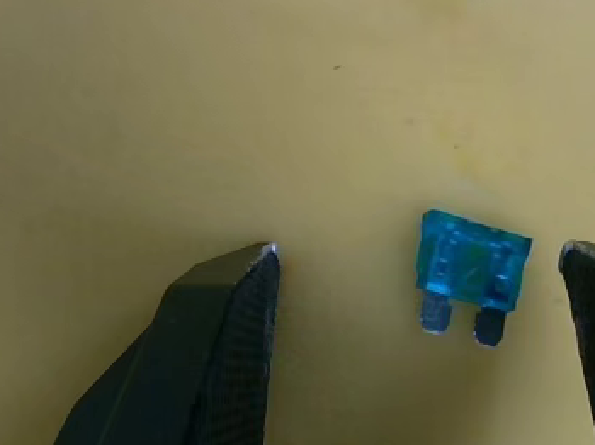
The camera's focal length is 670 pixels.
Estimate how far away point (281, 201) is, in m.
0.10
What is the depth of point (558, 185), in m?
0.12
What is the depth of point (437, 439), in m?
0.10
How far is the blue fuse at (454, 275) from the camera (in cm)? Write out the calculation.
Actual span ≈ 1.7 cm
Opposite edges: (416, 267), (519, 291)
Span in pixels = √((519 - 416)² + (291 - 267)²) = 106 px
Distance from the camera = focal length · actual span / span in pixels = 670 · 1.7 / 106 = 10.7 cm
